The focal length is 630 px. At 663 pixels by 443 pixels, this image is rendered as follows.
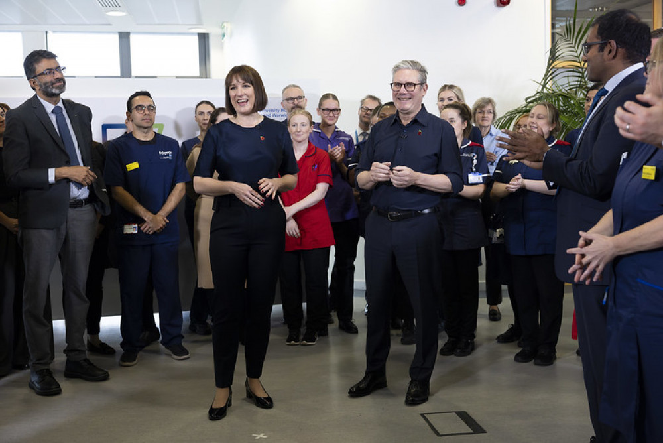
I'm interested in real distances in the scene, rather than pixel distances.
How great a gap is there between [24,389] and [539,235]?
10.5 feet

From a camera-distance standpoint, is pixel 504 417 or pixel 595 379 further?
pixel 504 417

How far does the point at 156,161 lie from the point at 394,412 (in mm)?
2239

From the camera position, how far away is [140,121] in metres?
4.10

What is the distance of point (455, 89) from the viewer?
16.4 ft

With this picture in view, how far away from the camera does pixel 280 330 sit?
5000 millimetres

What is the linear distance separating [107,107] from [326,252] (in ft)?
7.10

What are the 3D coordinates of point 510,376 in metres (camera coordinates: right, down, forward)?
(1.06, 0.91, 3.72)

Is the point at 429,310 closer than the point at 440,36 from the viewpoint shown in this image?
Yes

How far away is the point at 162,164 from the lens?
417cm

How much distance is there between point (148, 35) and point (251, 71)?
11.9 m

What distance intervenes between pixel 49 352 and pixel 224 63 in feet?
34.1

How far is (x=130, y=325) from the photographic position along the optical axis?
4098 mm

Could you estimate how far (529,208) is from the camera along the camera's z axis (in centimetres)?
403

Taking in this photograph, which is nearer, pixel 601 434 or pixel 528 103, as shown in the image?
pixel 601 434

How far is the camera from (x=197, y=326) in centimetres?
493

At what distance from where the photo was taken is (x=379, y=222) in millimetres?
3301

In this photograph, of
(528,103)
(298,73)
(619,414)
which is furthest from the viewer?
(298,73)

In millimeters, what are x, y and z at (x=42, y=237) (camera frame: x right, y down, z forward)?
(-1612, 87, 3510)

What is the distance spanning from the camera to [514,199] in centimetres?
412

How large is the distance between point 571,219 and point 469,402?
1.31 meters

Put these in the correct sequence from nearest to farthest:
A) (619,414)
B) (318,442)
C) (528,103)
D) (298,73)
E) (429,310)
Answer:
(619,414), (318,442), (429,310), (528,103), (298,73)

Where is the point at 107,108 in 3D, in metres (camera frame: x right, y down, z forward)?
(-1.81, -0.92, 5.10)
